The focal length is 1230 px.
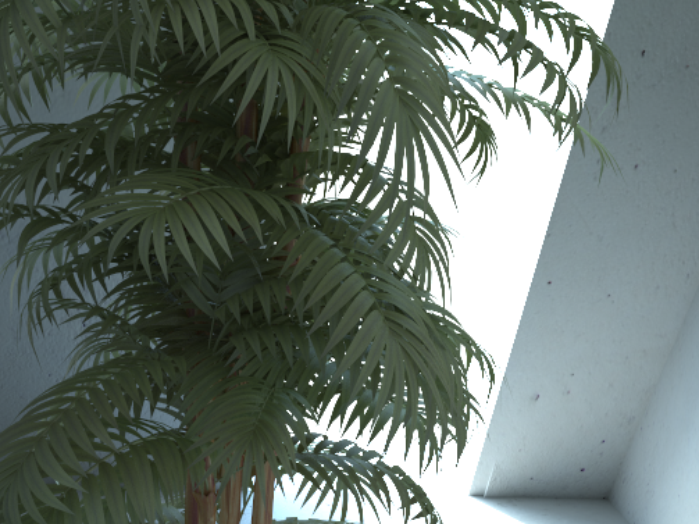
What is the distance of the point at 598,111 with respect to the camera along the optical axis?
272cm

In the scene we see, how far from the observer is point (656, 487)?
334cm

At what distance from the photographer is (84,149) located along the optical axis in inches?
58.4

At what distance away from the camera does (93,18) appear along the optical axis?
132 centimetres

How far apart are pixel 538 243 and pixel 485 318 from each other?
61 centimetres

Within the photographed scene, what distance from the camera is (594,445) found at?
3.57 m

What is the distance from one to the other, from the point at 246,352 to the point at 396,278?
231 millimetres

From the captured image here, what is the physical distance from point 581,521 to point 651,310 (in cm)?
73

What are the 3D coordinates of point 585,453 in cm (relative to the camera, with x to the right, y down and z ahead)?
(70, 57, 360)

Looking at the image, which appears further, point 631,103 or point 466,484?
point 466,484

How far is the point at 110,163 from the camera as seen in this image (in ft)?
4.91

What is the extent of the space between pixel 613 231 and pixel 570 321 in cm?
33

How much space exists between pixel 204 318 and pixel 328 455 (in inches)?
9.7

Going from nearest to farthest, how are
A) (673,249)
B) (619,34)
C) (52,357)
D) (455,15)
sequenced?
(455,15) → (619,34) → (673,249) → (52,357)

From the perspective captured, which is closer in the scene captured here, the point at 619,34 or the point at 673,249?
the point at 619,34

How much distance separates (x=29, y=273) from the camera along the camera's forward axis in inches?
73.9

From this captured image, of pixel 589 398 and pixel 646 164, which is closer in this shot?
pixel 646 164

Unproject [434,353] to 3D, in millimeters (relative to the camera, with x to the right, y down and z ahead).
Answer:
(90, 97, 1297)

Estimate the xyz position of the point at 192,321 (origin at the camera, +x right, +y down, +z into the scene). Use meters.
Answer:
(-0.21, 0.08, 1.70)

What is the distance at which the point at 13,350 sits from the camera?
3198 mm

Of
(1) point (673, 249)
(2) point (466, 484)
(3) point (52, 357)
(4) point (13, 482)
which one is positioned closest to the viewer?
(4) point (13, 482)

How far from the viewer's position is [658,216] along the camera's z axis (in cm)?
295

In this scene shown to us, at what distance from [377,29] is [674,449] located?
2221mm
